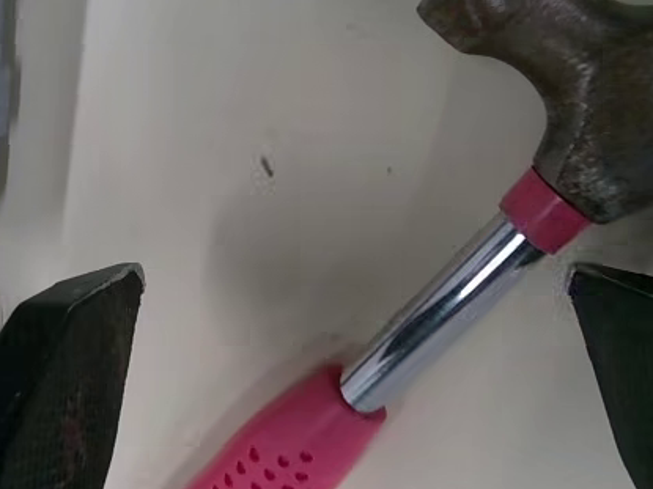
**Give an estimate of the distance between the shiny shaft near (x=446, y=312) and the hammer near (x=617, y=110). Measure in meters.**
0.040 m

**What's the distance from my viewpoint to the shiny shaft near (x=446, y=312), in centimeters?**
Roughly 10.2 cm from the viewpoint.

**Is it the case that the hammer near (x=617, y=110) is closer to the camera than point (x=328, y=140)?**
Yes

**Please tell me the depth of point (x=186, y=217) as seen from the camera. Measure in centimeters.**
About 11.3 cm.

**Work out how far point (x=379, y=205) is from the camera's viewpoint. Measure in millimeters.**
Point (x=379, y=205) sits about 105 mm away.

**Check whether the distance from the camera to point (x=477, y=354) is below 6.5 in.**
Yes

